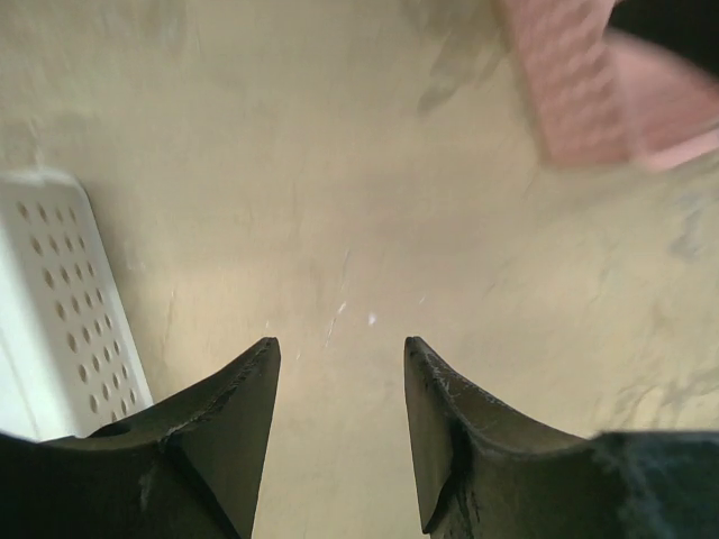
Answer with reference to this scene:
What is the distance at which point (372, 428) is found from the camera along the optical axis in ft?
0.958

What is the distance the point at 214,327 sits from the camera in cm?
26.0

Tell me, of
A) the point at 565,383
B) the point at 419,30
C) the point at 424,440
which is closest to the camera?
the point at 424,440

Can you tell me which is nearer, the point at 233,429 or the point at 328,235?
the point at 233,429

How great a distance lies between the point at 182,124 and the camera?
0.805 ft

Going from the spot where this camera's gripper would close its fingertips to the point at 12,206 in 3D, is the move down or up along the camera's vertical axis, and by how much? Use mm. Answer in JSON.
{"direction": "up", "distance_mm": 51}

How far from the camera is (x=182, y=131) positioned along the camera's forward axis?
0.246 metres

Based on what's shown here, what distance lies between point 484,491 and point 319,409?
0.238 m

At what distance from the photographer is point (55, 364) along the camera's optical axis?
17.2 centimetres

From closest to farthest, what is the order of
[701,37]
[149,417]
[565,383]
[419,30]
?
[149,417], [701,37], [419,30], [565,383]

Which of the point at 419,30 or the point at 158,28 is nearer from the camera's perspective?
the point at 158,28

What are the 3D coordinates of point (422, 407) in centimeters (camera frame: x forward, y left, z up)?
(10.6, -1.4, -3.2)

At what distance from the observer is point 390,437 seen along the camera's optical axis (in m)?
0.296

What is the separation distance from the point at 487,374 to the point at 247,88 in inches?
9.61

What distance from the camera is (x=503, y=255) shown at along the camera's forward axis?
0.305m

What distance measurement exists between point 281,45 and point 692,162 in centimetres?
32.1

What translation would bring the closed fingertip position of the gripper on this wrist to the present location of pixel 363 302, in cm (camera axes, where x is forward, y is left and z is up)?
(13.4, -0.7, 0.6)

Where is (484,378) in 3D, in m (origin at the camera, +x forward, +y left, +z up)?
(0.310, -0.085, -0.075)

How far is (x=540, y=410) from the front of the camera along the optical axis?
32.5cm

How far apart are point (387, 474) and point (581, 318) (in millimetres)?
182

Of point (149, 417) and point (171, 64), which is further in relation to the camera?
point (171, 64)

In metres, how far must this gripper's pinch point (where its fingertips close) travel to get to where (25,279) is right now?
0.123

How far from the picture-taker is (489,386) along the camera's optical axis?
31.2cm

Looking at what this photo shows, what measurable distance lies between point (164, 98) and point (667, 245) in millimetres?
372

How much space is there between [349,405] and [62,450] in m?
0.257

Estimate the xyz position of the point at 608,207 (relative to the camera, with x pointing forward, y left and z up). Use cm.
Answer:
(32.3, -18.1, 4.9)

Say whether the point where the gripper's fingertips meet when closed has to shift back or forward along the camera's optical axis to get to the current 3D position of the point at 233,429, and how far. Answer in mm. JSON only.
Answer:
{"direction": "back", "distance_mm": 56}
